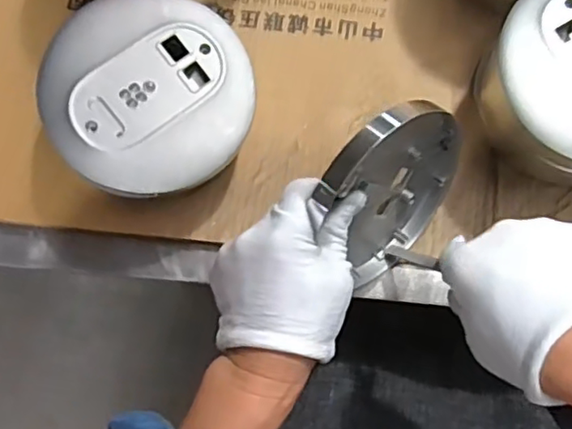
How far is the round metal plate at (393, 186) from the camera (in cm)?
40.5
